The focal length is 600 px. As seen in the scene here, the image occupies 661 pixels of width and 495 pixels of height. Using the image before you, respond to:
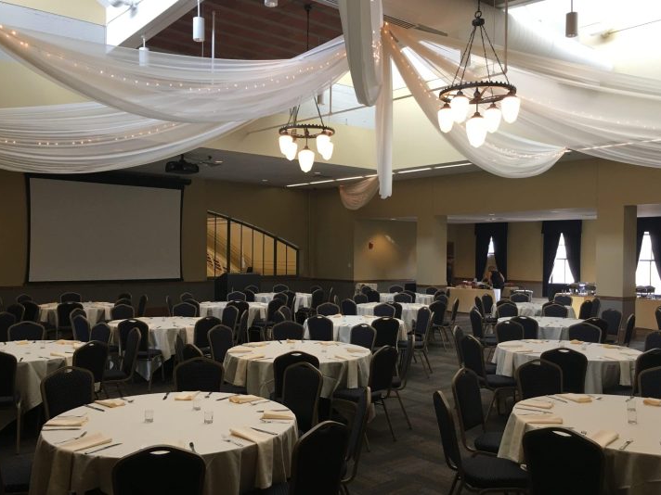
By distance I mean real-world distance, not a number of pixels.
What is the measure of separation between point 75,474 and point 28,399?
314cm

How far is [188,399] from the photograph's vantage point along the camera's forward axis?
176 inches

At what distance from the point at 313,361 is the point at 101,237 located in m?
11.2

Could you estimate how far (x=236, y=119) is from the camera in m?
5.04

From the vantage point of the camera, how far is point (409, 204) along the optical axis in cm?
1790

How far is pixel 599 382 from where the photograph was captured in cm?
644

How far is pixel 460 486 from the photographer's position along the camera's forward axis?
4.31 meters

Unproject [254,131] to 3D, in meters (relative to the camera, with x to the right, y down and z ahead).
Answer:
(-1.65, -2.54, 13.11)

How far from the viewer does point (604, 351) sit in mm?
6984

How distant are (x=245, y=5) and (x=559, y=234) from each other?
17.4 m

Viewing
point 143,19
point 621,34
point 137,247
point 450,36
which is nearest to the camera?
point 450,36

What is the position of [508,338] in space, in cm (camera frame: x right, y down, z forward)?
(243, 125, 829)

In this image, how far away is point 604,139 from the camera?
6.10 meters

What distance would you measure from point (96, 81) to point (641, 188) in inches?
470

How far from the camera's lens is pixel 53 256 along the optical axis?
47.0 ft

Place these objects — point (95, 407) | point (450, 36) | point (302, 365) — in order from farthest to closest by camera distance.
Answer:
point (450, 36)
point (302, 365)
point (95, 407)

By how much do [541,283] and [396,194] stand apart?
8408 mm

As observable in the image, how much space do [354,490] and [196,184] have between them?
1345 cm

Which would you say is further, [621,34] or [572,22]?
[621,34]

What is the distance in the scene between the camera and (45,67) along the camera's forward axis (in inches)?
167

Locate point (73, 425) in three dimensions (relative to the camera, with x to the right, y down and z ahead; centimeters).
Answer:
(-162, 113, 375)

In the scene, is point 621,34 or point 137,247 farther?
point 137,247

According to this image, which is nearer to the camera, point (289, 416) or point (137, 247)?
point (289, 416)
